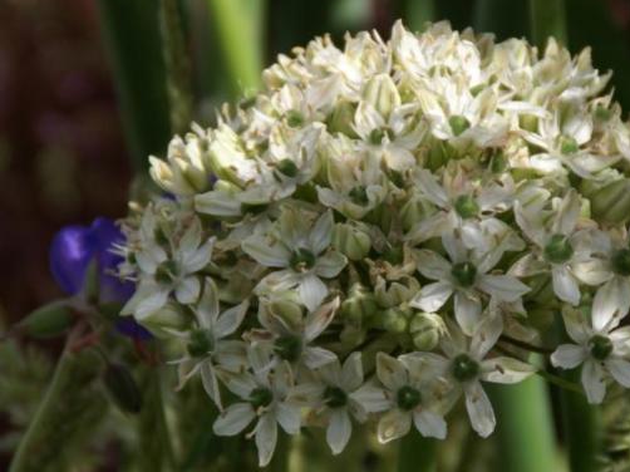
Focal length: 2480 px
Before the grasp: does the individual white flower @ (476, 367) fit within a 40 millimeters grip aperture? Yep
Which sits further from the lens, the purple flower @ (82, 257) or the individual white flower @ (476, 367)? The purple flower
